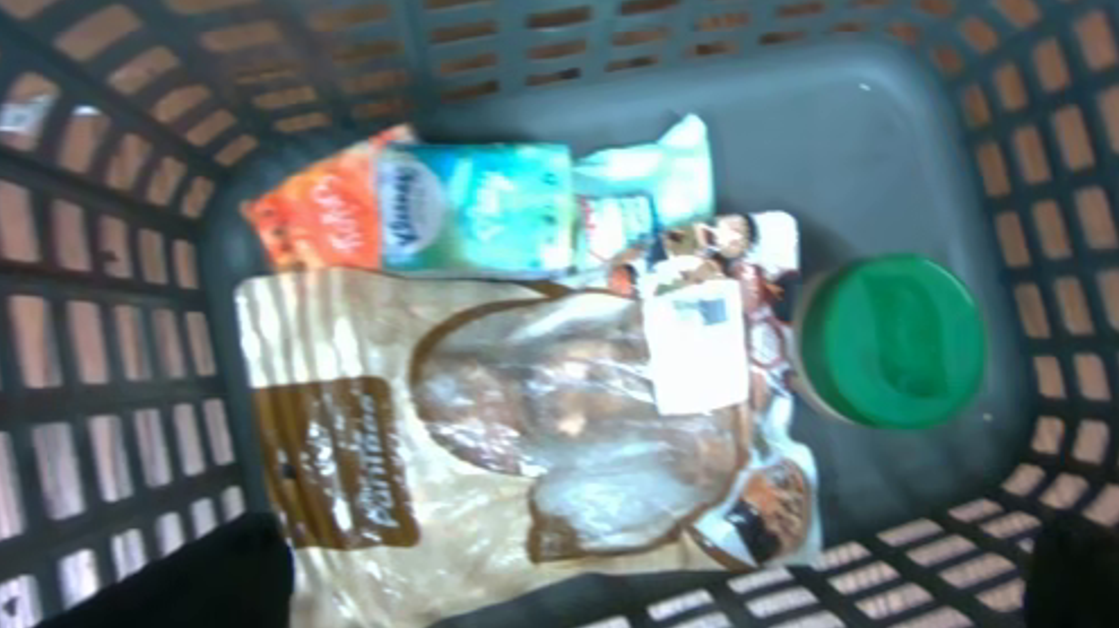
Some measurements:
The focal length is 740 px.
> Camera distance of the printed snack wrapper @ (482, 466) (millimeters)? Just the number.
290
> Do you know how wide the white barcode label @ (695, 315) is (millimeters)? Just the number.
38
